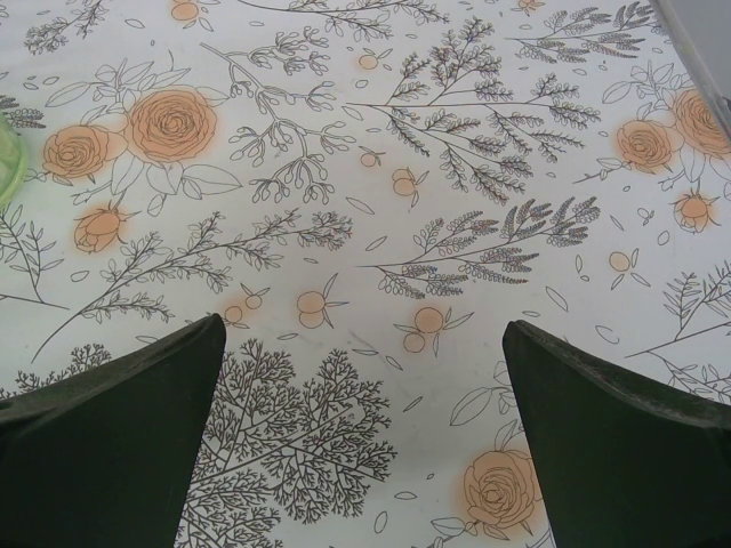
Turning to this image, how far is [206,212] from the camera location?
188 millimetres

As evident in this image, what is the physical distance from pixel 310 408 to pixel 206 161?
0.114 meters

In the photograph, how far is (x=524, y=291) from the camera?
18.8 centimetres

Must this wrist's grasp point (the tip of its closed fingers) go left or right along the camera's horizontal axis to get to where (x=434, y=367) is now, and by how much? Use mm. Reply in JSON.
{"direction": "right", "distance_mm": 28}

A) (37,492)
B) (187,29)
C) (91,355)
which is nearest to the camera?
(37,492)

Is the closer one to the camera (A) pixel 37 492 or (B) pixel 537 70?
(A) pixel 37 492

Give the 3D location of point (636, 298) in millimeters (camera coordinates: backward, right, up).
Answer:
(-191, 115, -11)

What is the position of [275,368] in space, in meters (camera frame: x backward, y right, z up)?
(-0.171, -0.035, -0.037)

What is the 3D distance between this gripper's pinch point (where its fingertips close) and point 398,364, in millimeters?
34

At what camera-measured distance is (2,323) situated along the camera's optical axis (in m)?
0.169

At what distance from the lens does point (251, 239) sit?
186mm

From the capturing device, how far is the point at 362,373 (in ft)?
0.567

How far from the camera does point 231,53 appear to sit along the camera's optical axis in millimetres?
214

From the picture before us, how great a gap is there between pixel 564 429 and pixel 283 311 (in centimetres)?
11.0

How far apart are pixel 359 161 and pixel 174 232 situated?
0.085 meters

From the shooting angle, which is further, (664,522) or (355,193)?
(355,193)

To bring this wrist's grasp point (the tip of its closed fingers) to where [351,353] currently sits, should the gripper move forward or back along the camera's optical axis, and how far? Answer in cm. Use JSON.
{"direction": "forward", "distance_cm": 2.6}

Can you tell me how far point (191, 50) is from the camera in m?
0.213

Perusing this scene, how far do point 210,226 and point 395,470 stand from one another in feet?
0.397

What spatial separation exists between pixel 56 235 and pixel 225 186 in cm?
7.0

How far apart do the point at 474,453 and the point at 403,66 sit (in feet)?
0.584

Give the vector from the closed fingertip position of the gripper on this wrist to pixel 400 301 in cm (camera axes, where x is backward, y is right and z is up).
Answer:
(-3.3, 1.5, 0.7)

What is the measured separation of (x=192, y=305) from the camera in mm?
176

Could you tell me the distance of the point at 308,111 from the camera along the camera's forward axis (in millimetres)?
207

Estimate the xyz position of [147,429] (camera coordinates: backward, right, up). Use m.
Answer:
(-0.099, -0.049, -0.035)

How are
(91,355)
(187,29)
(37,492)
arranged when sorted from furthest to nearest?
1. (187,29)
2. (91,355)
3. (37,492)

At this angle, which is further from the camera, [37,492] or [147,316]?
[147,316]
